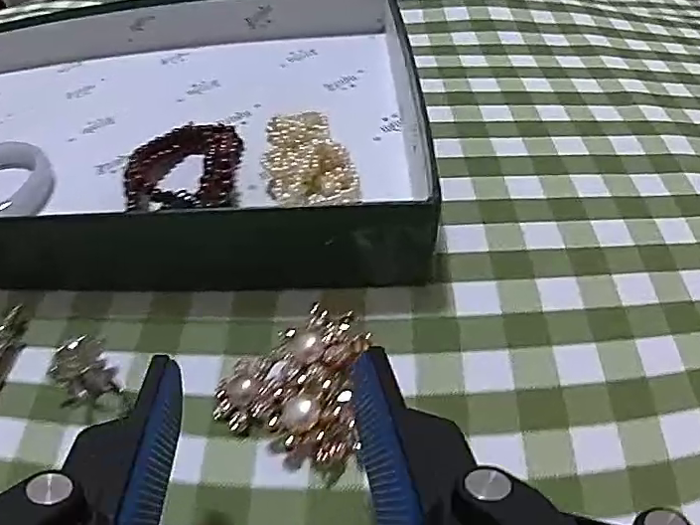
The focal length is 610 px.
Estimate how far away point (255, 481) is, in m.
0.152
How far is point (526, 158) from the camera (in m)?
0.244
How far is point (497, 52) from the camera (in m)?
0.325
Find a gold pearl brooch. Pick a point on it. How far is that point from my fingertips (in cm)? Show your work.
Where the fingertips would meet: at (269, 390), depth: about 12.9 cm
Gold pearl brooch: at (307, 163), depth: about 22.8 cm
Ahead = object depth - fingertip depth = 22.8 - 12.9 = 9.9 cm
Right of the fingertips: about 1.5 cm
Down from the fingertips: about -5.9 cm
Total distance = sqrt(ahead^2 + right^2 + down^2) = sqrt(9.9^2 + 1.5^2 + (-5.9)^2) = 11.6 cm
